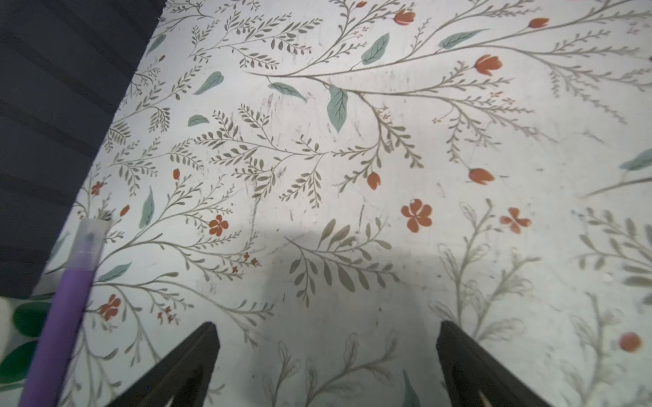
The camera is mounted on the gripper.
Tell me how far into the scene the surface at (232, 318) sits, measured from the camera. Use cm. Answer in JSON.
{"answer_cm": 13.5}
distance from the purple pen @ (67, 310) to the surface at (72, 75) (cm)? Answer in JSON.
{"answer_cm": 23.2}
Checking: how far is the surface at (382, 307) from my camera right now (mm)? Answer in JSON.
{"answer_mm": 116}
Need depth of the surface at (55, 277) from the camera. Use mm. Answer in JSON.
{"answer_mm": 178}
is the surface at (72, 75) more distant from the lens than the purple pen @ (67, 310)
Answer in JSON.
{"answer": true}
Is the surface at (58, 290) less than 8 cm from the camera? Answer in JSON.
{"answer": false}
